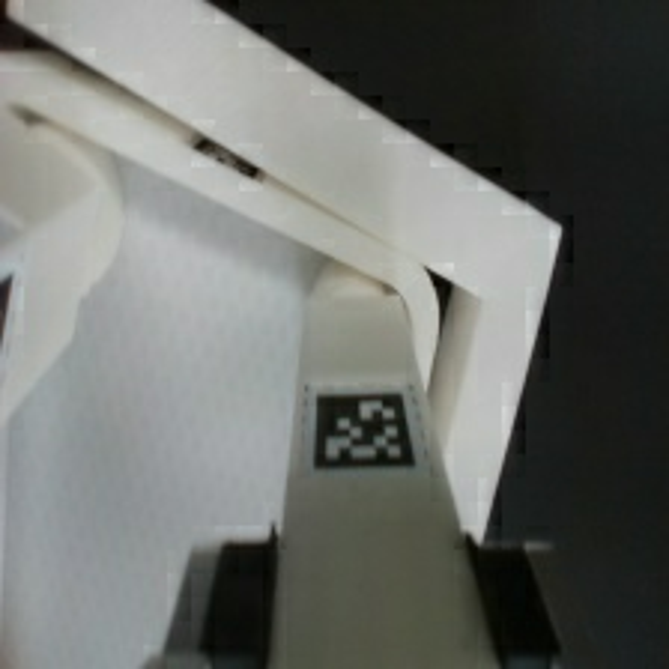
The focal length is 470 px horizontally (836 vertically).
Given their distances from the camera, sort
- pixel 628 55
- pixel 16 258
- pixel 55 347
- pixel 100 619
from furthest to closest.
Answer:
pixel 100 619, pixel 628 55, pixel 55 347, pixel 16 258

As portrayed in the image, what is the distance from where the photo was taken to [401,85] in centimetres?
16.9

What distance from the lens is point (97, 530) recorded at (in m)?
0.195

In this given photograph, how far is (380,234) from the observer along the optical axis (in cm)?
15.2

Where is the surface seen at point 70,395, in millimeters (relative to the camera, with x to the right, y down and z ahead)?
(-105, 15, 185)

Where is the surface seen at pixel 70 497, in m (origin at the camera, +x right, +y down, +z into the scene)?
(-0.109, 0.038, 0.192)

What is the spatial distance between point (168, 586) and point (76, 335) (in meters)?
0.069

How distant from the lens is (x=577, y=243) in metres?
0.181

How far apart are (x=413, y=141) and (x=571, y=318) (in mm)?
84

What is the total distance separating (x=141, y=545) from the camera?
7.76 inches

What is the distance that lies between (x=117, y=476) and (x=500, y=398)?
0.149 meters

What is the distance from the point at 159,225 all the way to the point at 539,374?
151mm

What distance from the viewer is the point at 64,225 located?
128mm

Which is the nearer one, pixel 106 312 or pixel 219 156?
pixel 219 156

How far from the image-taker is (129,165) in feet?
0.556

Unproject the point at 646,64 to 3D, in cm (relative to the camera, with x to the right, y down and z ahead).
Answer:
(11.1, -5.4, 17.1)

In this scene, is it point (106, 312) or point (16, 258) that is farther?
point (106, 312)

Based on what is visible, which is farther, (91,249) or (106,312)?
(106,312)

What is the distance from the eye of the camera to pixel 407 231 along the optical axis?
15.2 cm

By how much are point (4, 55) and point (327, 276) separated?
0.345ft

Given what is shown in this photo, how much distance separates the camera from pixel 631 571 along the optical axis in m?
0.206

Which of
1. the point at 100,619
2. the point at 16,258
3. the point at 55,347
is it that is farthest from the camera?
the point at 100,619

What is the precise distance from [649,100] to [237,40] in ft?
0.485
